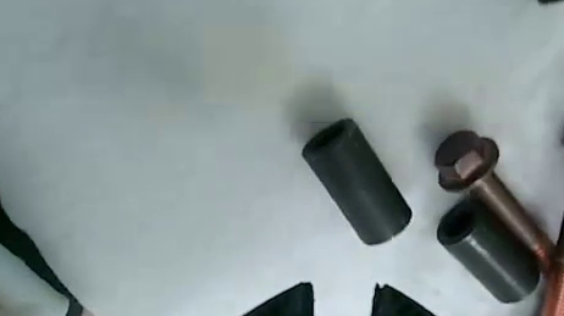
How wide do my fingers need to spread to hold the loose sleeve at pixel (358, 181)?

0.7 inches

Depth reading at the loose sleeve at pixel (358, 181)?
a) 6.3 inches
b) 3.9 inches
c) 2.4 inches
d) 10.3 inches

a)

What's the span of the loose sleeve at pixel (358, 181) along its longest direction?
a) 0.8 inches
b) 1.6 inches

b)

